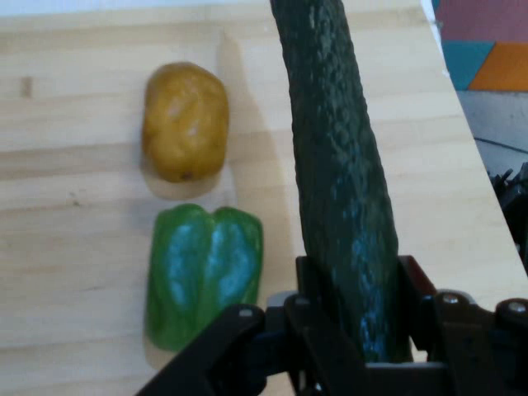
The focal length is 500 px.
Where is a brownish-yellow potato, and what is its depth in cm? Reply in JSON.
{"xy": [185, 120], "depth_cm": 32.4}
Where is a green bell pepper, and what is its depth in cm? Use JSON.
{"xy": [204, 272], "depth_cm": 25.9}
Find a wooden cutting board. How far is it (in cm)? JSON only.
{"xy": [75, 214], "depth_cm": 34.8}
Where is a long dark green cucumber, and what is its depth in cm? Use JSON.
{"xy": [339, 174], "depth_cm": 16.8}
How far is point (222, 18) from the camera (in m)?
0.441
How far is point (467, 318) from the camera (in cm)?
12.4
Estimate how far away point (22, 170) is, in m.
0.362
